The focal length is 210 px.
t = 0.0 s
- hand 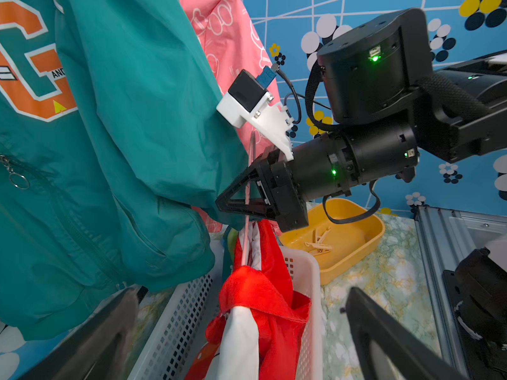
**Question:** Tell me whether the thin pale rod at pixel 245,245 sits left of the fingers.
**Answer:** no

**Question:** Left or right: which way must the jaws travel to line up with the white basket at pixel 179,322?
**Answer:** left

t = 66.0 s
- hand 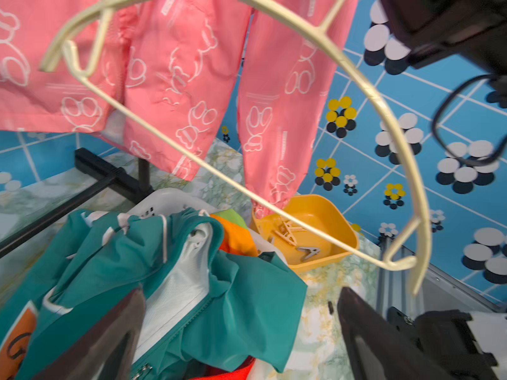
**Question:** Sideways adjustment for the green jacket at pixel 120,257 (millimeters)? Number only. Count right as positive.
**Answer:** -127

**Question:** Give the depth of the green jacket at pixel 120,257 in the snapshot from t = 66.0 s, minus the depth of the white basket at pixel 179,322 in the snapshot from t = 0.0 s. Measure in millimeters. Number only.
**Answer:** -177

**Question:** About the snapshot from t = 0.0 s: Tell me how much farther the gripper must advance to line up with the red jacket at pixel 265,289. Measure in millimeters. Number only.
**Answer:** 82

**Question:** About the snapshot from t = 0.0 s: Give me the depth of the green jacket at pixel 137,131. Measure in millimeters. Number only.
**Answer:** 222

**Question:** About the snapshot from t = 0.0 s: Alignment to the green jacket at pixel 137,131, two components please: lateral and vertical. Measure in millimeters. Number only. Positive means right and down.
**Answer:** -104, -29

